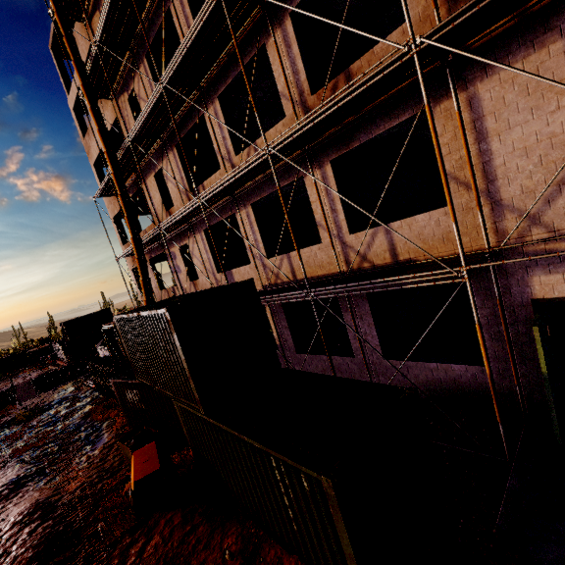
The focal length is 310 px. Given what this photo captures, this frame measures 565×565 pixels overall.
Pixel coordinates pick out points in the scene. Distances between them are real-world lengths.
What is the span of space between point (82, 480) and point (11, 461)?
7.21 meters

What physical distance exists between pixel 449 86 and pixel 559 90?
188 centimetres

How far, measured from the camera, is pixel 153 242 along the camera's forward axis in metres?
18.4

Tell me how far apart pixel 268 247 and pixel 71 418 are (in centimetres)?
1636

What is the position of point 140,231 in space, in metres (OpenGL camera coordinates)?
(-9.44, 3.34, -21.10)

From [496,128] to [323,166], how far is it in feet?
14.3

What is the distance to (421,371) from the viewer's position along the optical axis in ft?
29.2

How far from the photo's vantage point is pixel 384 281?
23.3ft

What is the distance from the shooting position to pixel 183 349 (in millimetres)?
7096

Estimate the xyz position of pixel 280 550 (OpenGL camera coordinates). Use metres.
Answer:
(-0.05, -5.29, -6.04)

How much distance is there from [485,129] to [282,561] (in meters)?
9.31

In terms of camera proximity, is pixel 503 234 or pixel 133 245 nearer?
pixel 503 234

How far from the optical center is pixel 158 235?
16749 millimetres

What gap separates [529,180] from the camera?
6086mm

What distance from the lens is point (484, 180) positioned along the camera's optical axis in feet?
21.7

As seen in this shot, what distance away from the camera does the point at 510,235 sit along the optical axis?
6.37 m

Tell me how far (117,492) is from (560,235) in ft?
43.1

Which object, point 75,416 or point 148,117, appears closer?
point 148,117

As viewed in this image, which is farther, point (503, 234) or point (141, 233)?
point (141, 233)

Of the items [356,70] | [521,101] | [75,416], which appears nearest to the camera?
[521,101]

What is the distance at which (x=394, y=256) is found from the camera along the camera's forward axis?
334 inches

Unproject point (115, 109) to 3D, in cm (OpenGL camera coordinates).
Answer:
(-922, 952, -1767)

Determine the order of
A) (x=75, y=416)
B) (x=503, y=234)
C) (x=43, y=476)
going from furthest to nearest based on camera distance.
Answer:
1. (x=75, y=416)
2. (x=43, y=476)
3. (x=503, y=234)
